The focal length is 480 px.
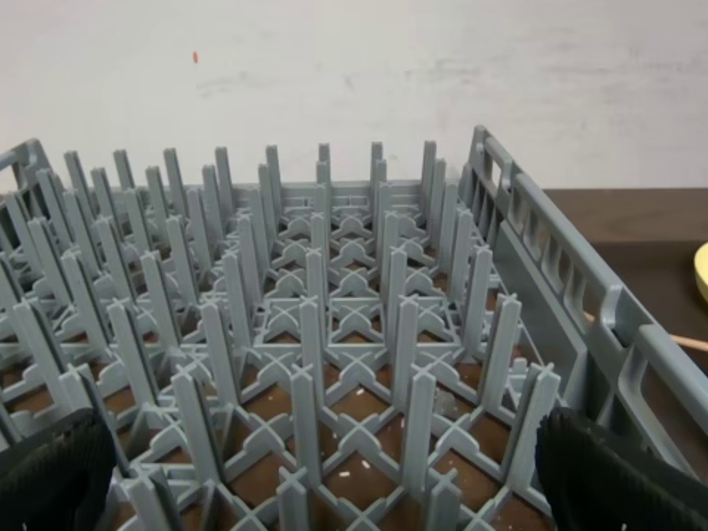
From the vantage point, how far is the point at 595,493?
0.253ft

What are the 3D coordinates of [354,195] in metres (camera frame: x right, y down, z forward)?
(0.000, -0.080, 0.550)

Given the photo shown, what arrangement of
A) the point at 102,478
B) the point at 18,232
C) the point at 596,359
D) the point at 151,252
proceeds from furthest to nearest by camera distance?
the point at 18,232 → the point at 151,252 → the point at 596,359 → the point at 102,478

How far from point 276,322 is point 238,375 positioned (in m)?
0.06

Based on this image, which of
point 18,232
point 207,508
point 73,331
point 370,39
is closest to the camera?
point 207,508

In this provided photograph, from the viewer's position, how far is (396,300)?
322 millimetres

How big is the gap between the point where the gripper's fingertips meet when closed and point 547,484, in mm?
45

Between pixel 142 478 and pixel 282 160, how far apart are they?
0.47m

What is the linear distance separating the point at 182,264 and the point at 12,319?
5.16 inches

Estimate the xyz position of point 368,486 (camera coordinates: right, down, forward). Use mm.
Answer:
(7, 119, 258)

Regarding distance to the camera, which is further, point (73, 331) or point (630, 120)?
point (630, 120)

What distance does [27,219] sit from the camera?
455mm

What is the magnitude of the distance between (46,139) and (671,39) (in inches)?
28.72

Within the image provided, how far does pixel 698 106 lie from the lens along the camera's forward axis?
560 millimetres

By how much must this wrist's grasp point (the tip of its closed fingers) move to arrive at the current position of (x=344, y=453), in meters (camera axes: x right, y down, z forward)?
(0.002, 0.071, 0.173)

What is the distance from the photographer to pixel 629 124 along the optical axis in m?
0.57

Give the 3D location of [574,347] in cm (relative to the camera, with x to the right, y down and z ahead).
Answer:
(12.6, 4.7, 28.5)

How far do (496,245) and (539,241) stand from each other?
0.243 ft

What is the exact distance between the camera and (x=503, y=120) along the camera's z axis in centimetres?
56.7

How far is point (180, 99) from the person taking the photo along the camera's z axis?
21.81 inches

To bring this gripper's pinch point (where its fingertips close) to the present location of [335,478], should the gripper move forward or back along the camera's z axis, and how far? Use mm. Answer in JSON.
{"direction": "forward", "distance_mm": 167}

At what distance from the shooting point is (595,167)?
0.59 metres

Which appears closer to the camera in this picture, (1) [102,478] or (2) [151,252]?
(1) [102,478]

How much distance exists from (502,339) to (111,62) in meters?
0.53

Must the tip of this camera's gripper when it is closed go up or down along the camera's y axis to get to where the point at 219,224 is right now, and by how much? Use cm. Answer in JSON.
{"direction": "up", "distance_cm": 7.5}

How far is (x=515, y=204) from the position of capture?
0.39 m
